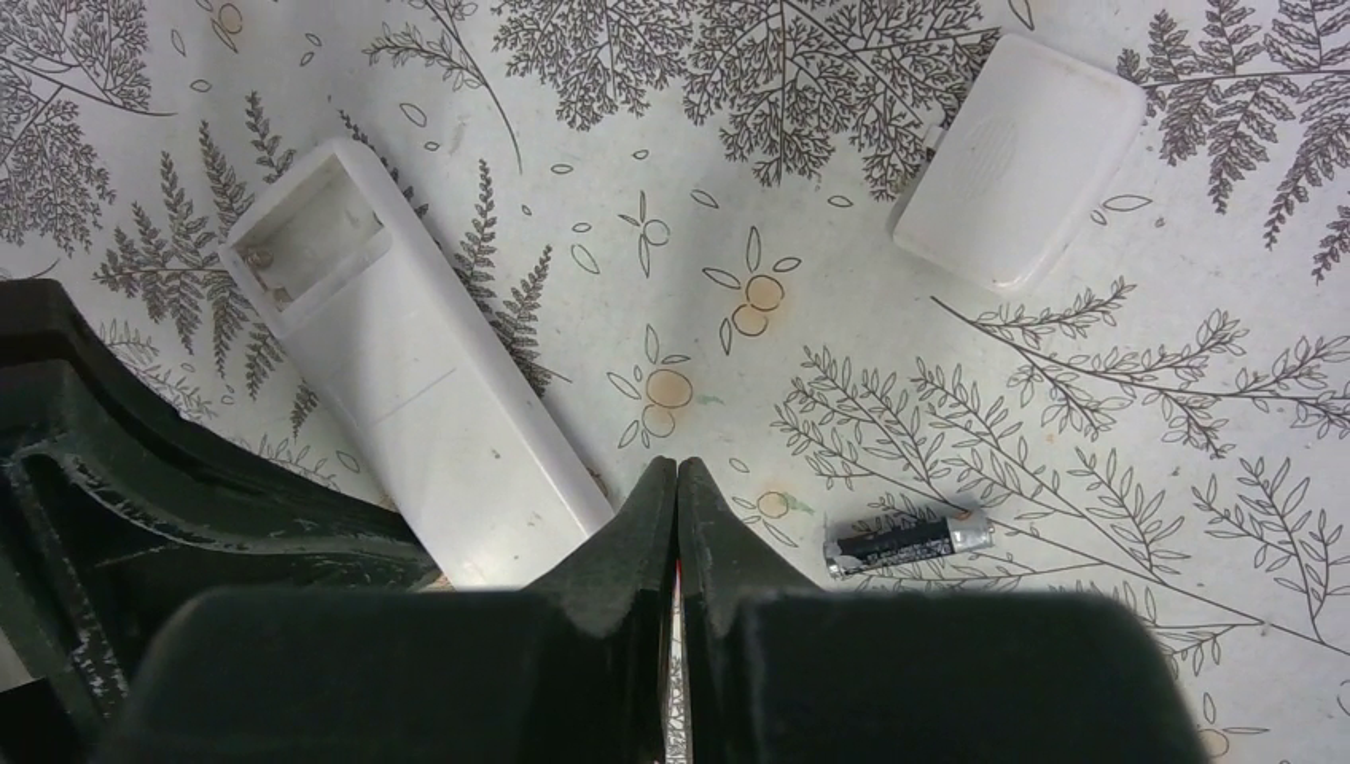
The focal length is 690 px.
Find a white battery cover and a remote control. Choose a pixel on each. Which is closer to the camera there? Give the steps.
White battery cover: at (1019, 159), depth ~ 14.9 cm
Remote control: at (417, 374), depth ~ 18.2 cm
Compare the depths: 14.9 < 18.2
Answer: white battery cover
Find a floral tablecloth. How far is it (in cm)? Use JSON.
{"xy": [828, 64], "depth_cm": 15.6}
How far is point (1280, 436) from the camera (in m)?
0.157
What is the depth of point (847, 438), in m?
0.180
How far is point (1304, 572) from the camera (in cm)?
16.4
